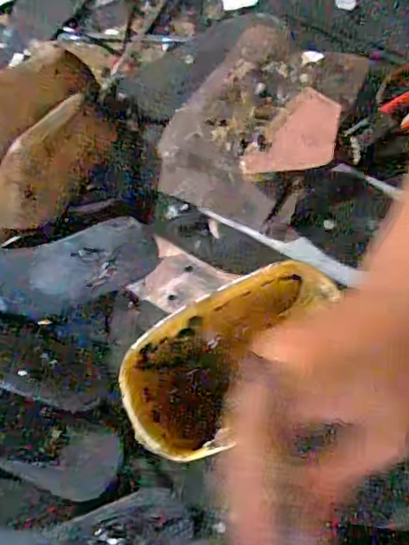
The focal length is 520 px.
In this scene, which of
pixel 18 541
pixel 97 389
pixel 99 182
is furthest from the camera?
pixel 99 182

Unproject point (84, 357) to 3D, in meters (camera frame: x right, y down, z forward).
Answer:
(-0.114, 0.081, 0.525)

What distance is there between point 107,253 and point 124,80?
25.5 cm

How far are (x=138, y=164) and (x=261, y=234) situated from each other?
15.7 cm

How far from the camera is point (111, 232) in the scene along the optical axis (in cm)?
54.7

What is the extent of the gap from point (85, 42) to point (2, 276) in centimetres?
34.6

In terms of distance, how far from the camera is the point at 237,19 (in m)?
0.67

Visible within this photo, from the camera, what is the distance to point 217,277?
1.809ft

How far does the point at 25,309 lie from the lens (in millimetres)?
527

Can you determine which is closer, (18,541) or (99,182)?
(18,541)

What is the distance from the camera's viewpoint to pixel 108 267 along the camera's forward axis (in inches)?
21.36

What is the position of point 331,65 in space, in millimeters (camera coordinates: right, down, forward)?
(155, -250, 598)

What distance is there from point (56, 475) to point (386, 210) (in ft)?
1.35

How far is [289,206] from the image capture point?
0.55 metres

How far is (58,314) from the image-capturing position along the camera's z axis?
532 mm

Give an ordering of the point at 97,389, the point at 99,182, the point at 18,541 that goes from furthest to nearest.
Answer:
1. the point at 99,182
2. the point at 97,389
3. the point at 18,541

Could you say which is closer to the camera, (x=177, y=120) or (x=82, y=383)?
(x=82, y=383)

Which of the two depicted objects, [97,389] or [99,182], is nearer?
[97,389]

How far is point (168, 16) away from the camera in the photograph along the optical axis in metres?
0.69

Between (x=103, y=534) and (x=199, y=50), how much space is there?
55.9 cm

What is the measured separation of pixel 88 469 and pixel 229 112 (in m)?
0.40

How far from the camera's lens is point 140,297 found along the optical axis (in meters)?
0.55

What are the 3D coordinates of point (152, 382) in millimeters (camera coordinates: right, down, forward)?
(-41, 92, 448)
